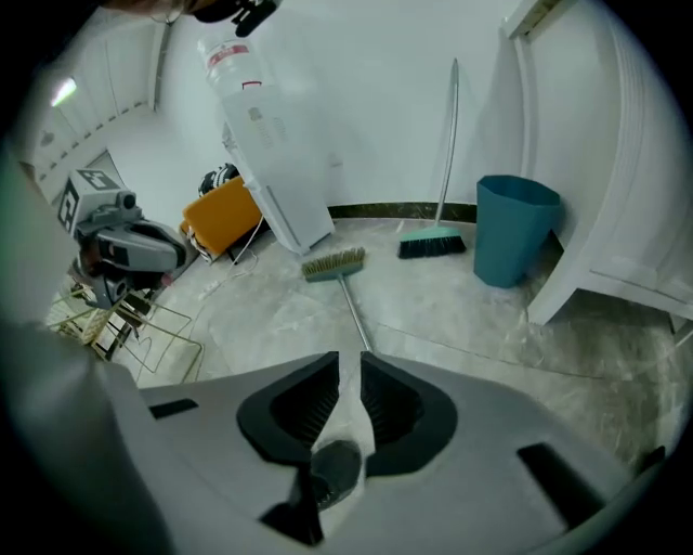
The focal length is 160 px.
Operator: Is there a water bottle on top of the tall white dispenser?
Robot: Yes, a large bottle sits on top of the dispenser.
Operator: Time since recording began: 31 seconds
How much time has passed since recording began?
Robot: 31 seconds
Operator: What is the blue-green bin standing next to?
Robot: It is next to the broom that leans upright against the wall.
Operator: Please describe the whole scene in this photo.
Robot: A wide-angle view shows a room with white walls and a pale, shiny floor, with a gripper with black jaws in the foreground. Cleaning tools and a blue-green bin are by the back wall, near a white water dispenser. On the left are an orange item, a metal wire frame and another grey device with black-and-white markers.
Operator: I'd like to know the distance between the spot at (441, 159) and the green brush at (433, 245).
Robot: 37.6 cm
